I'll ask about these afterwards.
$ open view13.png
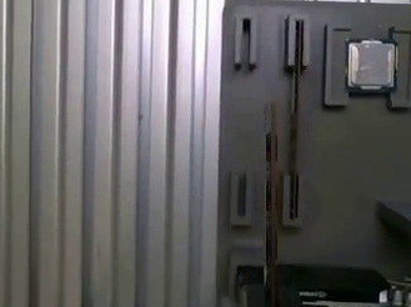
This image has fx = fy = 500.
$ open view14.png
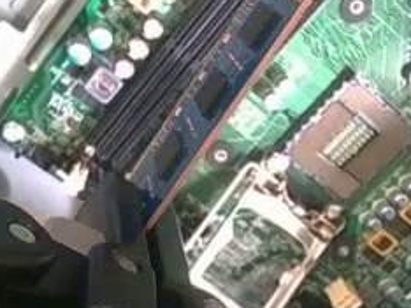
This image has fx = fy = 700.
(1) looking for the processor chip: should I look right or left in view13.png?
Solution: Right
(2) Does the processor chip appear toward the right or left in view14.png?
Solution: Right
